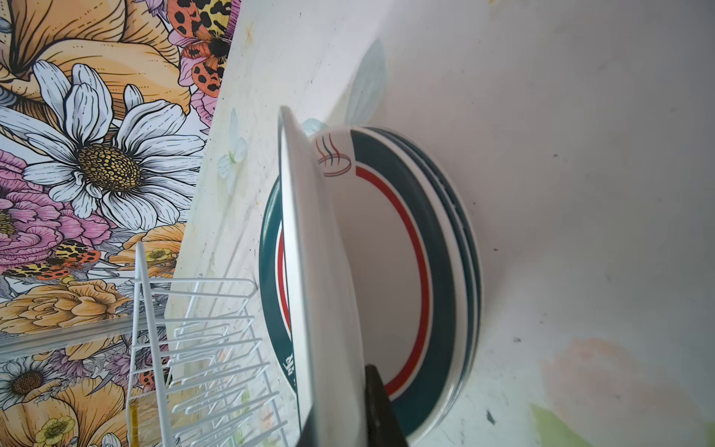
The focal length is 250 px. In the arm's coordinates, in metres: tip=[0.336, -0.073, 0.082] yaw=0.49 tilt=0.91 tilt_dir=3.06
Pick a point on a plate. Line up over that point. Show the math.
Plate: pixel (413, 276)
Going straight down, the gripper lands at: (438, 328)
Offset right in the picture ~ 0.010 m, ignoring height (the point only appears left of the landing spot because of the viewpoint)
Offset up in the picture ~ 0.034 m
Picture right, in the arm's axes = (cos(yaw), sin(yaw)) = (cos(0.49), sin(0.49)) = (0.882, 0.471)
Picture up, in the arm's axes = (-sin(yaw), cos(yaw)) = (-0.471, 0.882)
Move = offset right * picture right + offset up * picture up = 0.010 * (0.882, 0.471) + 0.034 * (-0.471, 0.882) = (-0.007, 0.035) m
Target = tip + move = (0.336, -0.073) + (-0.007, 0.035) = (0.329, -0.038) m
Length of the move = sqrt((-0.007)**2 + 0.035**2) = 0.036 m
Already lined up (within 0.02 m)? 0.036 >= 0.02, so no
